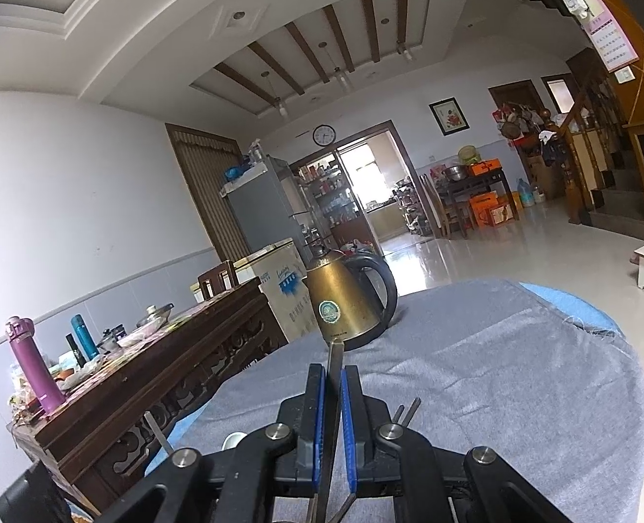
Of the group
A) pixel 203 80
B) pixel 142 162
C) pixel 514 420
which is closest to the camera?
pixel 514 420

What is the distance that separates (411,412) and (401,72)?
4.829 meters

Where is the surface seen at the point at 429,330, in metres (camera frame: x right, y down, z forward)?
(0.215, 0.134, 0.561)

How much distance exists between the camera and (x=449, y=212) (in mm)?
3986

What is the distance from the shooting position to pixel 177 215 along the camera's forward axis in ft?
7.575

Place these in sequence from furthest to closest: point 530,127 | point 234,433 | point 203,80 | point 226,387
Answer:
point 530,127 > point 203,80 > point 226,387 > point 234,433

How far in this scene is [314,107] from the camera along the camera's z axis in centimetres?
421.5

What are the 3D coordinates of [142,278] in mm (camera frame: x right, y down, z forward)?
(-1181, 84, 1732)

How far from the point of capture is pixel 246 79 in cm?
278.1

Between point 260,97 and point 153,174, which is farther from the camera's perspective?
point 260,97

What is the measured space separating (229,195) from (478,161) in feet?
11.046

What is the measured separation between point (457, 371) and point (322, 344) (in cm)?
41.1

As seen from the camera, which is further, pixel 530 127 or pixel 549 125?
pixel 530 127

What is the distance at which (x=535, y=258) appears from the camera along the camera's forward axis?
2000mm

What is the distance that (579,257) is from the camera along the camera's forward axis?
160.2cm

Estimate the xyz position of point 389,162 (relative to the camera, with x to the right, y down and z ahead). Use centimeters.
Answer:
(103.6, -156.9, 447.5)

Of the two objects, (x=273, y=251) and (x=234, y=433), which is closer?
(x=234, y=433)

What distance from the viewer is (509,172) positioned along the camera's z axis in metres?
3.820

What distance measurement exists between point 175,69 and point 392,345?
2.650 meters

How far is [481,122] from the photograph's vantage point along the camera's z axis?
3.811 m

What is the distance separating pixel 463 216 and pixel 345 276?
3838mm

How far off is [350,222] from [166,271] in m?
3.073

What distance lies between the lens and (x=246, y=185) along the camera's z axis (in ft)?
9.943
